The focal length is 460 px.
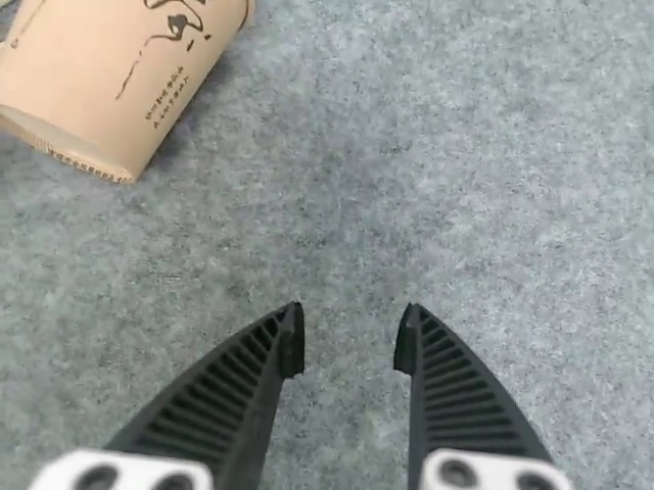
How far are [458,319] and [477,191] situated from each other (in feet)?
0.19

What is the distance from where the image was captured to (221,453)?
0.264 feet

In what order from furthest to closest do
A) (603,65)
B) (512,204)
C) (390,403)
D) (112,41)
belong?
1. (603,65)
2. (512,204)
3. (390,403)
4. (112,41)

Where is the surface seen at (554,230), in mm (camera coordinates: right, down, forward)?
(95, -7, 201)

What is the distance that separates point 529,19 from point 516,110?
0.200ft

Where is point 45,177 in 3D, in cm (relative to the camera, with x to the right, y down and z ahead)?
(-11.8, -2.8, 18.8)

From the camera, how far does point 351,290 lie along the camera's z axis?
0.600ft

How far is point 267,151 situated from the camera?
20.1 centimetres

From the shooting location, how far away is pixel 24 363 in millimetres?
163

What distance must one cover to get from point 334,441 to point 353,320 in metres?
0.04

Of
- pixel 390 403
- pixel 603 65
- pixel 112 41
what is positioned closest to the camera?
pixel 112 41

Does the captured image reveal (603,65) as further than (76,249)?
Yes

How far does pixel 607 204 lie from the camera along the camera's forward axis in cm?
20.8

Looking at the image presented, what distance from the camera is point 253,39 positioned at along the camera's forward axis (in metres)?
0.22

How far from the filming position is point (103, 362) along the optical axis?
165 millimetres

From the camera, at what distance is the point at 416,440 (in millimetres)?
86

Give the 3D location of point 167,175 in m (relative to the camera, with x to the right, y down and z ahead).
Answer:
(-0.071, -0.030, 0.193)

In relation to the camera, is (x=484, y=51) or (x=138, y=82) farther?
(x=484, y=51)

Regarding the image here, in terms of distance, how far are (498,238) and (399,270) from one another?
4.6 cm

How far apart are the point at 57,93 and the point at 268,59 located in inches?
4.05

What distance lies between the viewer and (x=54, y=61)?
141 mm

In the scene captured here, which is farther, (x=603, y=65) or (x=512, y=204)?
(x=603, y=65)

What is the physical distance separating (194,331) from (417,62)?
0.16 meters
